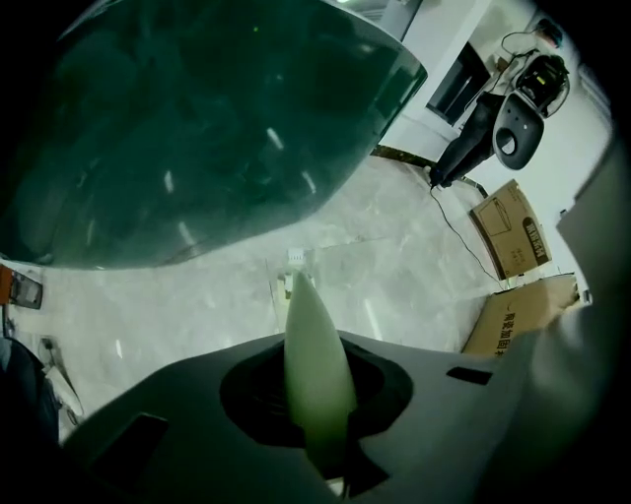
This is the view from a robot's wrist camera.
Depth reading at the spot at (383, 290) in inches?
20.0
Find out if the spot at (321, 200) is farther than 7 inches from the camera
yes
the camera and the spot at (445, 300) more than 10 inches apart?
yes
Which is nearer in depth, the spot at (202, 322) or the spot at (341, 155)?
spot at (341, 155)
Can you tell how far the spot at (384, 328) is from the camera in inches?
18.1
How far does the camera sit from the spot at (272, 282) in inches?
17.2
